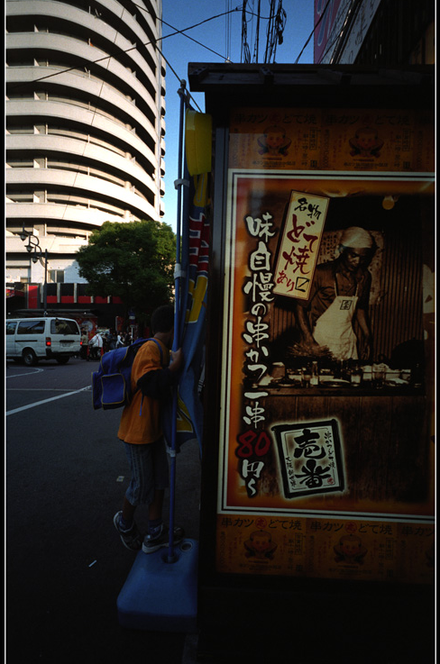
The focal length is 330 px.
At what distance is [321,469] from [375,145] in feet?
6.43

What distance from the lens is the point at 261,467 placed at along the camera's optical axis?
1988 mm

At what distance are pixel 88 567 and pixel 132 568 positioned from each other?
484mm

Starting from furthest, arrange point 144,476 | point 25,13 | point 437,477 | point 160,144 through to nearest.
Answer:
point 160,144 → point 25,13 → point 144,476 → point 437,477

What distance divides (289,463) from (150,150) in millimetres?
45739

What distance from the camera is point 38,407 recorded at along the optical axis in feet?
24.3

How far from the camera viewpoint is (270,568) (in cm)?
194

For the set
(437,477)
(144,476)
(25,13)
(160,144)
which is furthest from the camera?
(160,144)

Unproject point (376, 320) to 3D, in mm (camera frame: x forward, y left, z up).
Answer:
(1960, -933, 71)

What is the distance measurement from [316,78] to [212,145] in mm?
665

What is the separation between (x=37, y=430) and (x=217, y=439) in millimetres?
5180

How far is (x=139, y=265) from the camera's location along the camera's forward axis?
25.7m

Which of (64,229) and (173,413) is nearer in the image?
(173,413)

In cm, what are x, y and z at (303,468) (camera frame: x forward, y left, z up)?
(199, -50, -83)

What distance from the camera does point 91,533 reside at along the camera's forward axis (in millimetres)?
2985

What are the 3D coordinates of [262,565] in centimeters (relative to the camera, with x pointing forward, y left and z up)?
(195, -25, -138)

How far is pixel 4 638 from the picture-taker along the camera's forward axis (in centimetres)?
185

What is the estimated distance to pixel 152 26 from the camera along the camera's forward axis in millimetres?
38725

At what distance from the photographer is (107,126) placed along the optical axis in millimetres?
33445

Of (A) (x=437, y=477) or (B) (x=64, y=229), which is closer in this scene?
(A) (x=437, y=477)

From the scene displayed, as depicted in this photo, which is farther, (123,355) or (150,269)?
(150,269)

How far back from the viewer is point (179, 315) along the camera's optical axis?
7.61 feet

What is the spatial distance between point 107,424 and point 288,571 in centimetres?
520
